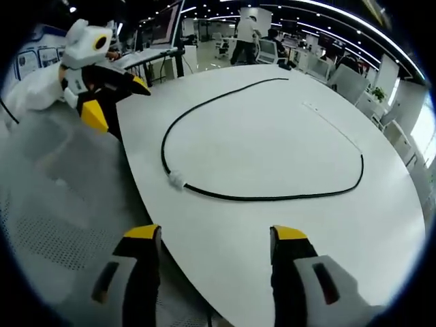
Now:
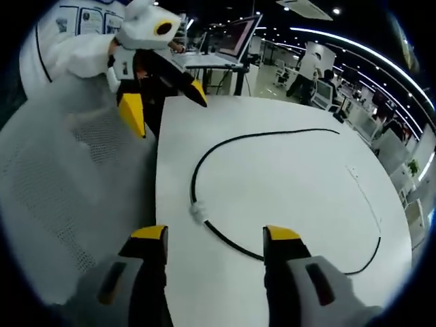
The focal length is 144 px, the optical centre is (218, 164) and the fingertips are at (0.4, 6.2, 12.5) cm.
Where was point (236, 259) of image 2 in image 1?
[228, 208]
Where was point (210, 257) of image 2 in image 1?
[200, 212]
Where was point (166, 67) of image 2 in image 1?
[108, 74]
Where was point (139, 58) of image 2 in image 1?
[85, 74]
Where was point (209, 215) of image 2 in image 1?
[186, 178]
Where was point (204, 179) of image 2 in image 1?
[172, 152]
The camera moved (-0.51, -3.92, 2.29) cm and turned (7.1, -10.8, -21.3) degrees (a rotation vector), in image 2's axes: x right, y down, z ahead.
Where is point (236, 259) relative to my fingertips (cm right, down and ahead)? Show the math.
Match in image 1: (228, 208)
Lens distortion: too large to triangulate
Depth ≈ 16.9 cm
Right of the camera ≈ 2.6 cm
Down from the camera ≈ 13.5 cm
From the fingertips = (right, down, depth) − fingertips = (2.6, 13.5, 16.9) − (0.4, 6.2, 12.5) = (2.2, 7.3, 4.4) cm
If I closed now, would that point be between the fingertips? no
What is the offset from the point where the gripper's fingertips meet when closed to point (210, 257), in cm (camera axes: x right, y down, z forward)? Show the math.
Match in image 1: (200, 212)
Lens distortion: too large to triangulate
Depth ≈ 16.9 cm
Right of the camera ≈ -1.0 cm
Down from the camera ≈ 12.9 cm
From the fingertips = (right, down, depth) − fingertips = (-1.0, 12.9, 16.9) − (0.4, 6.2, 12.5) = (-1.4, 6.7, 4.4) cm
If I closed now, would that point be between the fingertips? no
